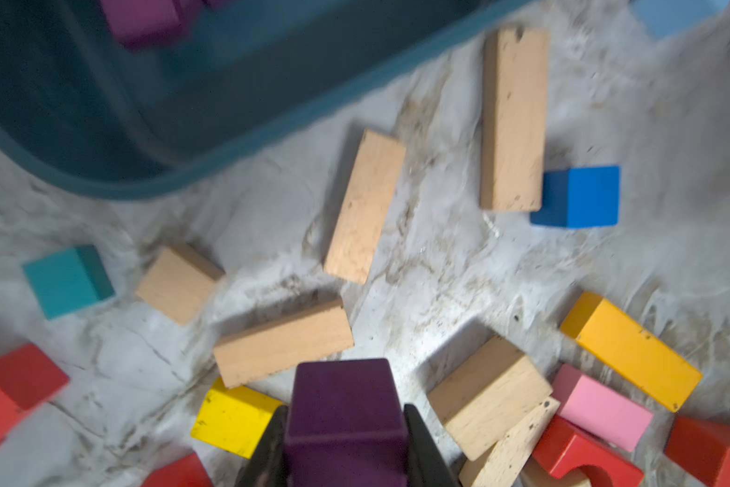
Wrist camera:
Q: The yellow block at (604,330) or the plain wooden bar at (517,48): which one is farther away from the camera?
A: the yellow block
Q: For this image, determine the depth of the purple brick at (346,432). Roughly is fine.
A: 0.07 m
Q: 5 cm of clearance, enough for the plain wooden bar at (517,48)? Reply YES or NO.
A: YES
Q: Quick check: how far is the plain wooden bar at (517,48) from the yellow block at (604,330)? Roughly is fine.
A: 0.16 m
